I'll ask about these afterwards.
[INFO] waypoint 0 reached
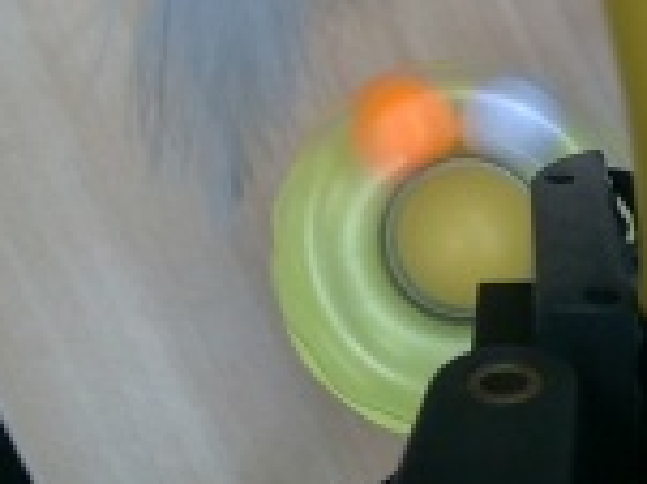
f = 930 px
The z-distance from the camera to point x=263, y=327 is 0.31m.
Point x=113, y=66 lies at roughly 0.31m from the camera.
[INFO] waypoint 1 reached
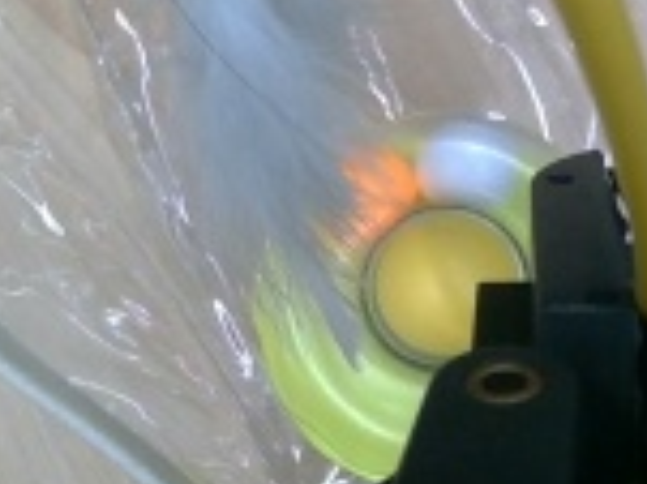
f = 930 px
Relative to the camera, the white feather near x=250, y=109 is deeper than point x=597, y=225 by 0.29m.
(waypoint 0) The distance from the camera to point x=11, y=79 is 0.31m.
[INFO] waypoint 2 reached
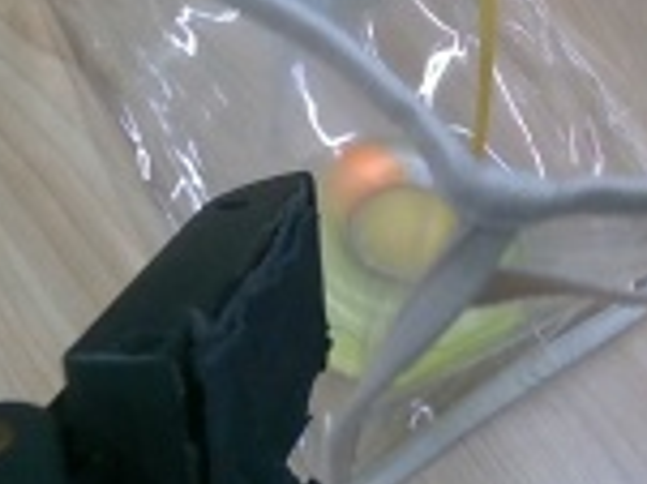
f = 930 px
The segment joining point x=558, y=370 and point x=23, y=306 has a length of 0.19m.
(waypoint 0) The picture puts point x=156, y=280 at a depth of 0.31m.
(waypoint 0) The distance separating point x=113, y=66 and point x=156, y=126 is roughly 0.02m.
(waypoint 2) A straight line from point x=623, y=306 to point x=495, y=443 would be 0.07m long.
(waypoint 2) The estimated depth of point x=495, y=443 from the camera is 0.34m.
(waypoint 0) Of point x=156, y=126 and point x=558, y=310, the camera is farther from point x=156, y=126.
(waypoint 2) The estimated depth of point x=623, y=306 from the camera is 0.35m.
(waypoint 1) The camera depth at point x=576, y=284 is 0.08m.
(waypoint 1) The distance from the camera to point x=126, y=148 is 0.38m.
